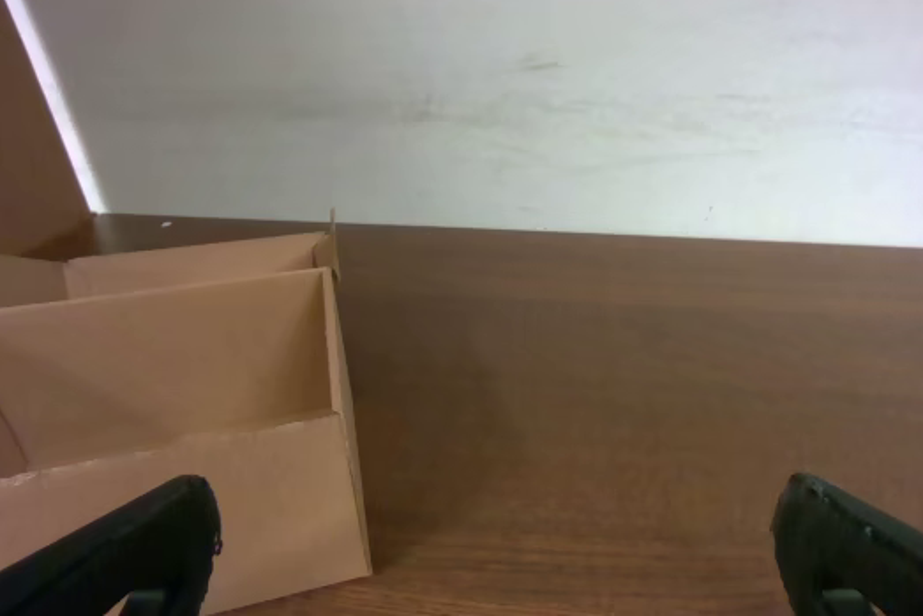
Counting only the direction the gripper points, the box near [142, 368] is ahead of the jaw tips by 8.0in.
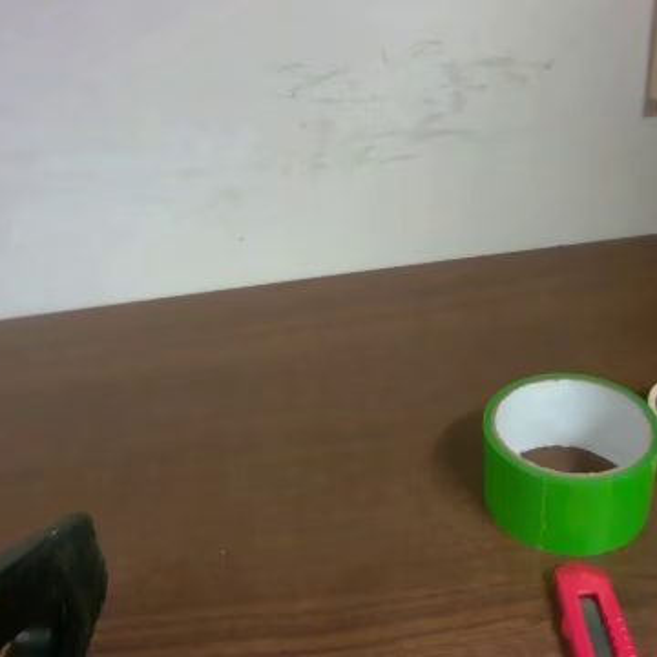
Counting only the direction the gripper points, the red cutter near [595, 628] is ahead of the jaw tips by 4.1in.
